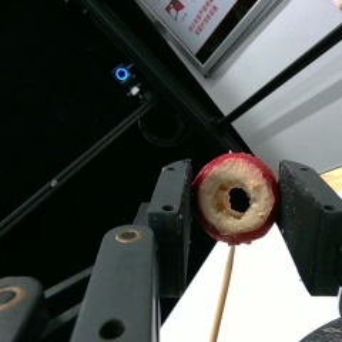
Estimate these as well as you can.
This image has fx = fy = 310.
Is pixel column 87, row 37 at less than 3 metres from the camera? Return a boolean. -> true
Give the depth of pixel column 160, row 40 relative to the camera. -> about 1.54 metres
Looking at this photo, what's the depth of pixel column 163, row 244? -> about 0.08 metres
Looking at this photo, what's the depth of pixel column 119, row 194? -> about 1.44 metres
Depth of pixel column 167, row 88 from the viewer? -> about 1.52 metres
